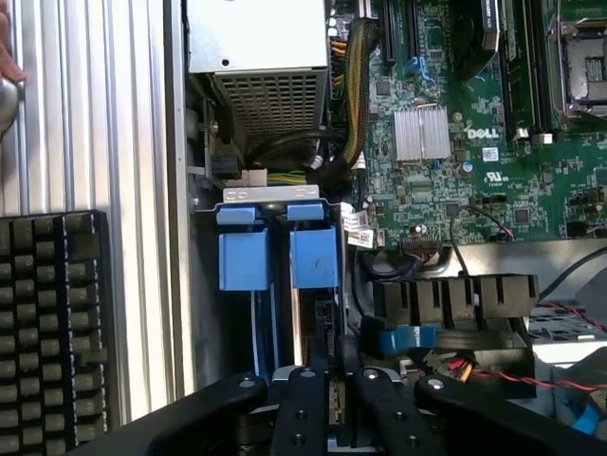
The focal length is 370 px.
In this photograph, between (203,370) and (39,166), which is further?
(39,166)

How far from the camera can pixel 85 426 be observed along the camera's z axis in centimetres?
29.2

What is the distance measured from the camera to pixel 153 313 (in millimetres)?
332

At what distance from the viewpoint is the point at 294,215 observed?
0.170m

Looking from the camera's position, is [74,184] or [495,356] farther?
[74,184]

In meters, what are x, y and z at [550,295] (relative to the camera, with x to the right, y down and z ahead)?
(0.207, 0.053, 0.308)

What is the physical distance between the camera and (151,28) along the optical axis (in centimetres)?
34.4

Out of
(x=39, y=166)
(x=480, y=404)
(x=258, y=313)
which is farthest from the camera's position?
(x=39, y=166)

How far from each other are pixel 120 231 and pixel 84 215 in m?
0.036

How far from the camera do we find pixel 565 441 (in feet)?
0.244

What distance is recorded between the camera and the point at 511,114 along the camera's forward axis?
1.011 feet

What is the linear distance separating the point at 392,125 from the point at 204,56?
0.612ft

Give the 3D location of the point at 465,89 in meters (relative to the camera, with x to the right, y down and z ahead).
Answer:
(0.139, -0.122, 0.317)

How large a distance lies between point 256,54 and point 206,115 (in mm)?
41

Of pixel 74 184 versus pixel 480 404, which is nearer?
pixel 480 404

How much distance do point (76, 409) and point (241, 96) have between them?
0.275 meters

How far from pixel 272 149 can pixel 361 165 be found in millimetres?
66

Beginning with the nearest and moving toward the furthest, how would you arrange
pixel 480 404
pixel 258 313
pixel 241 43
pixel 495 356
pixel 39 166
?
pixel 480 404 < pixel 241 43 < pixel 258 313 < pixel 495 356 < pixel 39 166

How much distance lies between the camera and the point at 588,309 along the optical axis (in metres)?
0.271

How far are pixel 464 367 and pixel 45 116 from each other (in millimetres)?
400

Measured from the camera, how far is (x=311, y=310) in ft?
0.587

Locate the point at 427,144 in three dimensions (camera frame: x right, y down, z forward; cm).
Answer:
(10.1, -7.1, 30.4)

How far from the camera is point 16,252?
30.0cm
